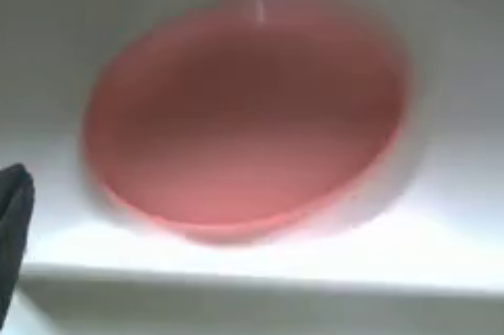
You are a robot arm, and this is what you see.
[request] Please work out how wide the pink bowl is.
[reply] about 6.4 in
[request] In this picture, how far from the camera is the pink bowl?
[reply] about 13.7 in
